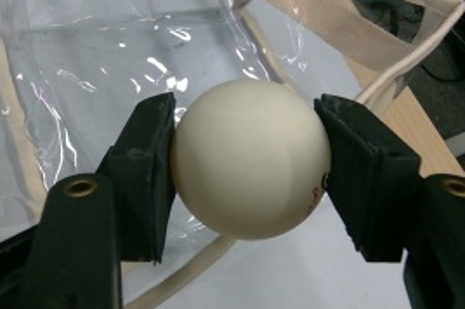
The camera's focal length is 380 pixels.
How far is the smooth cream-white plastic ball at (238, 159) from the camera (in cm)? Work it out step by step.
Physical size ≈ 3.6 cm
Endpoints: (172, 159), (328, 159)
Apparent size = 328 - 172 = 156 px
Depth = focal length * physical size / apparent size = 380 * 3.6 / 156 = 8.8 cm
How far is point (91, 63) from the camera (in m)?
0.327
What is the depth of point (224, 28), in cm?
39.2
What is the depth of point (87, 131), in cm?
29.8
